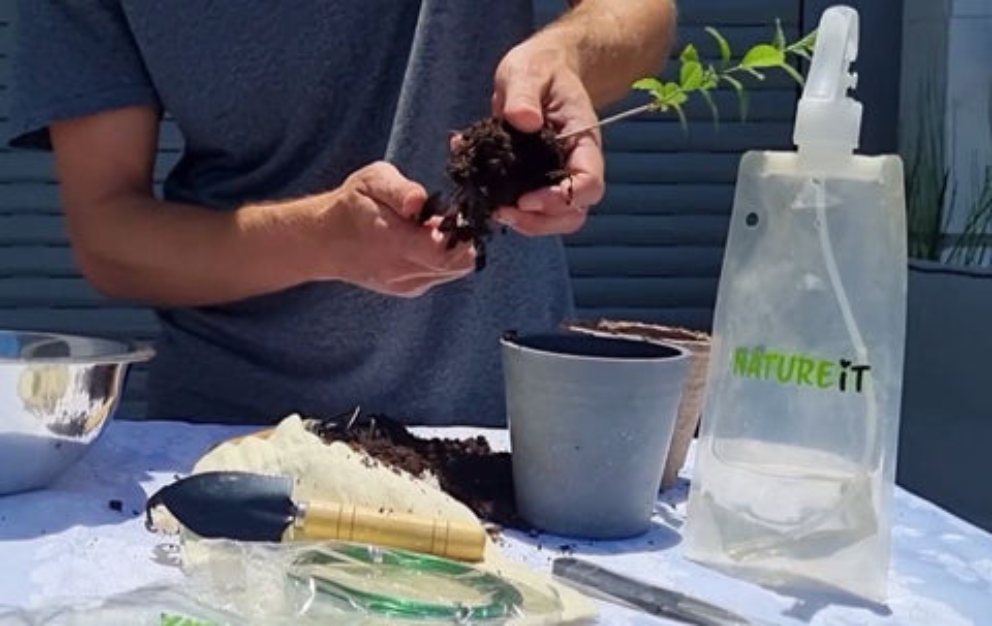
Prompt: What is the Euclidean distance between the gray plastic pot at pixel <590, 430> and the garden trowel at pixel <304, 521>?
A) 0.20 m B) 0.14 m C) 0.10 m D) 0.07 m
Response: A

Prompt: I want to know how far the soil clump at pixel <492, 178> is from the surface at <635, 401>.
A) 0.28 m B) 0.62 m C) 0.19 m D) 0.42 m
Response: C

Prompt: how far away is the surface at <759, 430> from the bonsai tree at pixel <544, 153>
A) 0.45 m B) 0.78 m C) 1.35 m D) 0.26 m
Response: D

Prompt: In this picture, how far from the camera is the soil clump at pixel <492, 178>?
A) 3.07 m B) 0.75 m C) 6.19 m D) 1.52 m
Response: D

